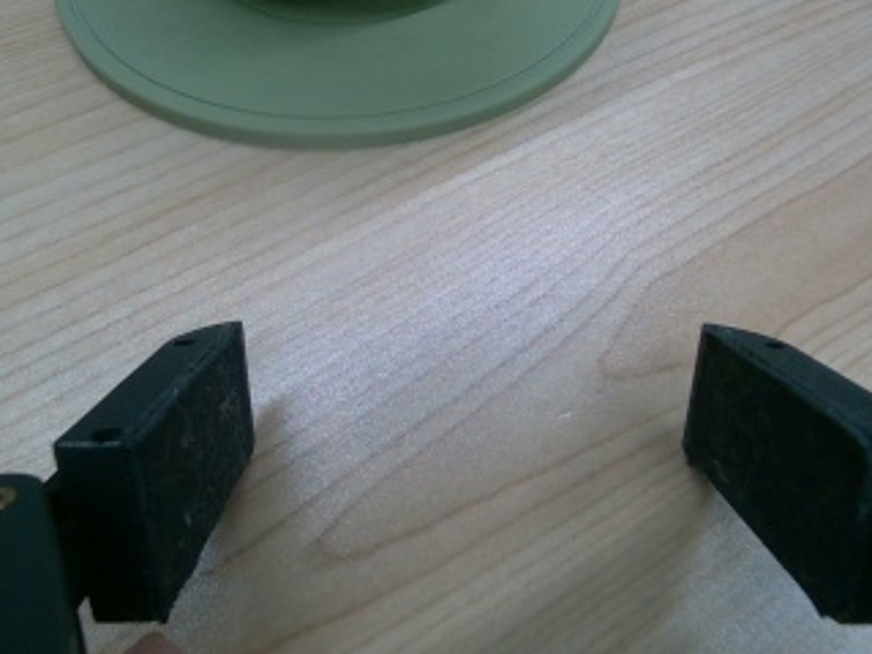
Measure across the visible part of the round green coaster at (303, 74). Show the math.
Actual span ≈ 11.5 cm
Edge pixels: (96, 73), (570, 73)
Span in pixels = 570 - 96 = 474 px
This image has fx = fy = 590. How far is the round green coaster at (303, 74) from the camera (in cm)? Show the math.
Depth = focal length × actual span / span in pixels = 590 × 11.5 / 474 = 14.3 cm
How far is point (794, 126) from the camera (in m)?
0.140
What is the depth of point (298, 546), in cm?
9.4
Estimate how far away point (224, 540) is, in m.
0.094
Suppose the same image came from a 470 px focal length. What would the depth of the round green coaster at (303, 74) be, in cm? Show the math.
Depth = focal length × actual span / span in pixels = 470 × 11.5 / 474 = 11.4 cm
